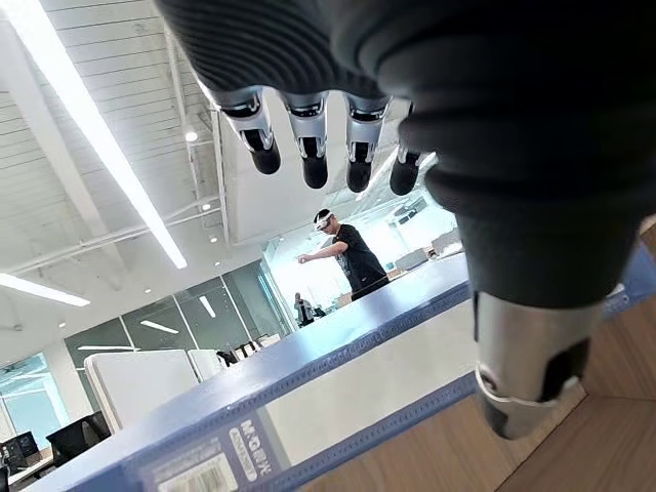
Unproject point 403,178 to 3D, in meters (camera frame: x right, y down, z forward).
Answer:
(0.035, -0.045, 0.167)

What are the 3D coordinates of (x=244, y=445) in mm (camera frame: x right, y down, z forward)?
(-41, 80, 143)

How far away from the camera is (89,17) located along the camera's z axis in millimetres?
1738

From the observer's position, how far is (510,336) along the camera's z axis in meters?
0.07

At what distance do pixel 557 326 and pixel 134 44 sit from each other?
2.73m

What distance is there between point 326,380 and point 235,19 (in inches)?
5.46

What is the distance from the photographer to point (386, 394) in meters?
0.16

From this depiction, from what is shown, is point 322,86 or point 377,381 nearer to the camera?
point 322,86

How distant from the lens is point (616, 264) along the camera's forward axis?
56 millimetres

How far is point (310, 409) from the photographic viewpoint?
0.15 m

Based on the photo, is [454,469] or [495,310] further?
[454,469]

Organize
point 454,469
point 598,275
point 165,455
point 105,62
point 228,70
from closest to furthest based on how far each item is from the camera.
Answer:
point 598,275 < point 228,70 < point 165,455 < point 454,469 < point 105,62

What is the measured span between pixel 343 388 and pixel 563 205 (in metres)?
0.13

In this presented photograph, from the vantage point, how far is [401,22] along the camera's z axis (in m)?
0.05

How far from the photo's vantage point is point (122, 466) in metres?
0.14

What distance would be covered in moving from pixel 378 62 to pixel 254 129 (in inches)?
4.16

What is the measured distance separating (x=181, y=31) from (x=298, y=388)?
0.450 feet

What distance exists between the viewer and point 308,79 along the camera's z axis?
76 mm

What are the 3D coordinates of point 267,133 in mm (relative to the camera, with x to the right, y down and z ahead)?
(-34, -65, 158)

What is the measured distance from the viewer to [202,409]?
16.4 centimetres

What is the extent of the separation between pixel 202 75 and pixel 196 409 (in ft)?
0.53

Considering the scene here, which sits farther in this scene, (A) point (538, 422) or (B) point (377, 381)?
(B) point (377, 381)

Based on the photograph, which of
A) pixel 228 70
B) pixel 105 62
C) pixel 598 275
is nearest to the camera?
pixel 598 275
